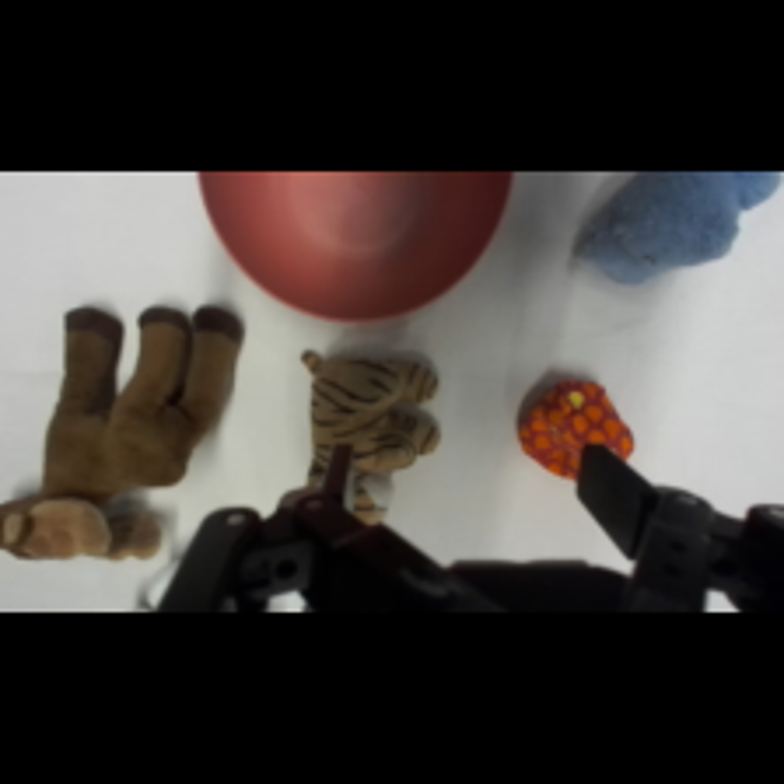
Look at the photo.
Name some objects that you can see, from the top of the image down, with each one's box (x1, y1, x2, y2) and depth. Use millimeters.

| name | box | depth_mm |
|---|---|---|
| blue plush toy | [578, 172, 780, 284] | 236 |
| red bowl | [200, 172, 511, 322] | 300 |
| brown plush toy | [0, 308, 242, 560] | 276 |
| striped tiger plush toy | [304, 354, 441, 525] | 257 |
| orange patterned beanbag | [522, 382, 634, 480] | 287 |

